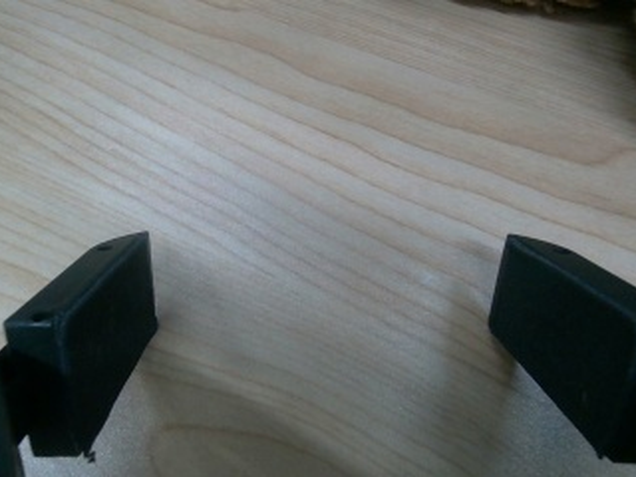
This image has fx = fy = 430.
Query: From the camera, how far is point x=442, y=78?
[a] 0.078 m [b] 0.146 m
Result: b
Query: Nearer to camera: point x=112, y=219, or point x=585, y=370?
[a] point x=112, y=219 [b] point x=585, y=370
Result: b
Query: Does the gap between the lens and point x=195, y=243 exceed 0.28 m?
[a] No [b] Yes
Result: a
